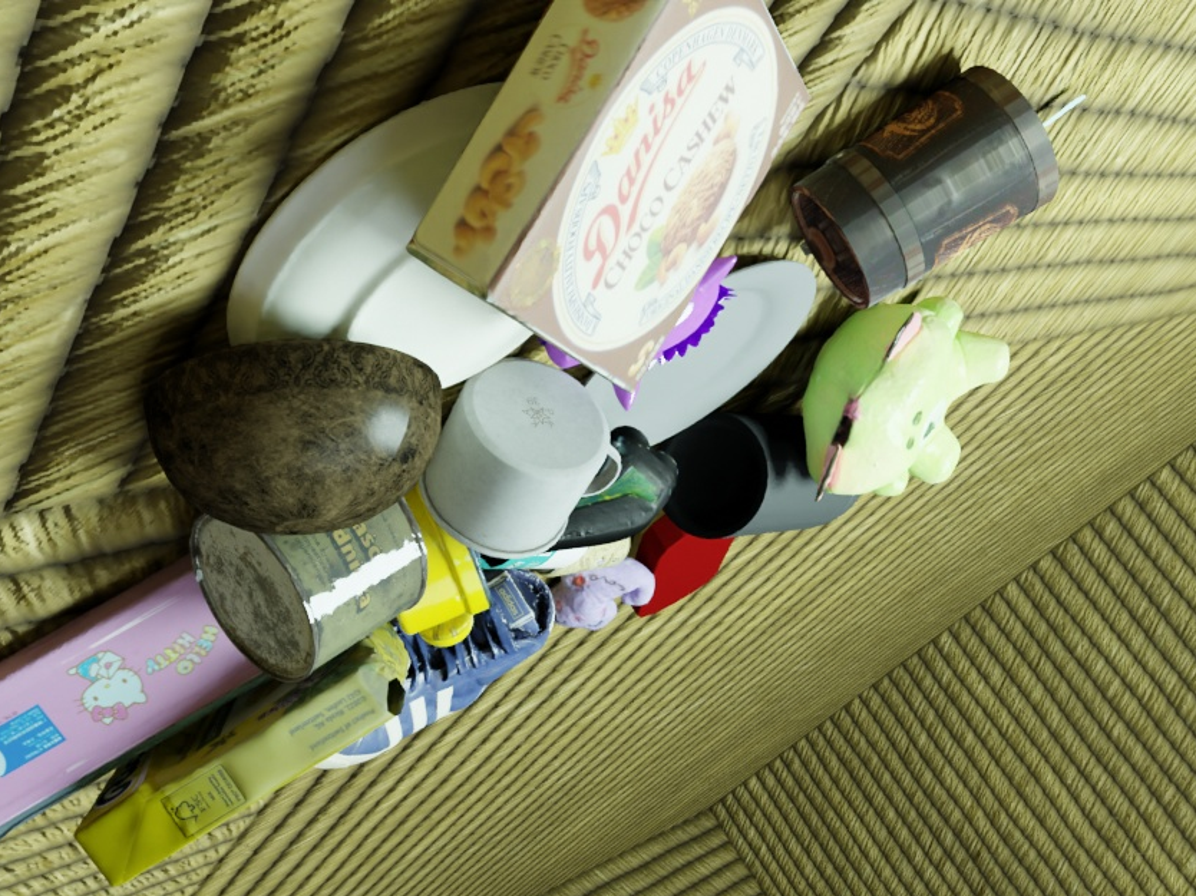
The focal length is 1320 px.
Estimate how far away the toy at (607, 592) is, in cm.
103.5
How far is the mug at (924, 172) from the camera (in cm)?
69.1
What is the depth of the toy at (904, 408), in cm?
91.1
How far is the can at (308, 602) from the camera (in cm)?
62.8
